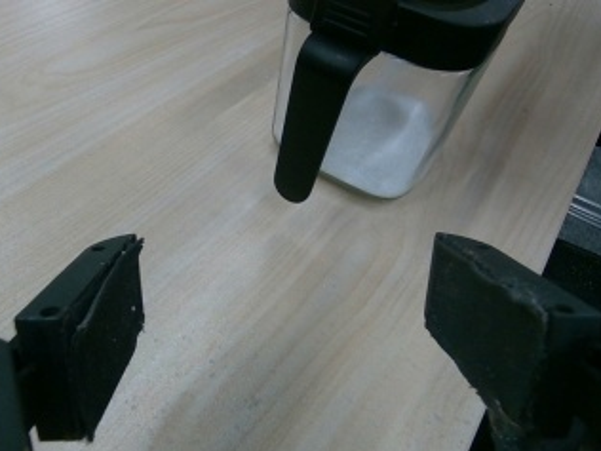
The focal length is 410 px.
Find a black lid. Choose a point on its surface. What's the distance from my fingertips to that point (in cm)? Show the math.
Where the fingertips would meet: pixel (288, 255), depth ≈ 11.4 cm
Black lid: pixel (444, 33), depth ≈ 12.0 cm
Forward = object depth - fingertip depth = 12.0 - 11.4 = 0.6 cm
Right of the fingertips ≈ 4.6 cm
Down from the fingertips ≈ -6.5 cm
Straight-line distance = sqrt(forward^2 + right^2 + down^2) = sqrt(0.6^2 + 4.6^2 + (-6.5)^2) = 8.0 cm
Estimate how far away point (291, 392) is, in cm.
13.4
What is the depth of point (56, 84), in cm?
22.4
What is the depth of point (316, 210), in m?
0.182
